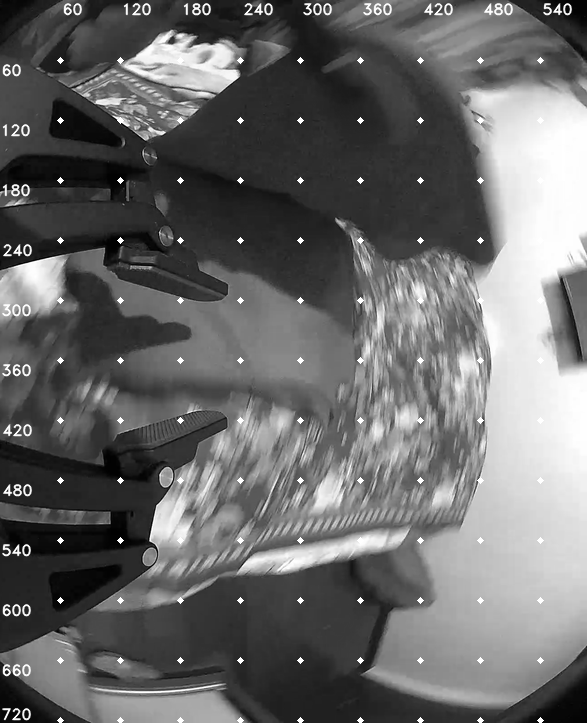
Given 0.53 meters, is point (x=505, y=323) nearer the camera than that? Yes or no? No.
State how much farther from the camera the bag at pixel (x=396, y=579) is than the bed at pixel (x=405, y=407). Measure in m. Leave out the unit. 0.343
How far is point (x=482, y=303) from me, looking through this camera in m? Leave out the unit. 1.112
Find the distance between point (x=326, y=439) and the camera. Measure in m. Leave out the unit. 0.362
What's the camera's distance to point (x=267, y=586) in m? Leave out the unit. 0.747
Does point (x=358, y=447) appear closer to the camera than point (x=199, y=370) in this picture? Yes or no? No.
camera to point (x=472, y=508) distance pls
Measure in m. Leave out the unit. 0.920
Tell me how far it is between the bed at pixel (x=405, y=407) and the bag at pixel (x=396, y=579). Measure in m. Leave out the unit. 0.957
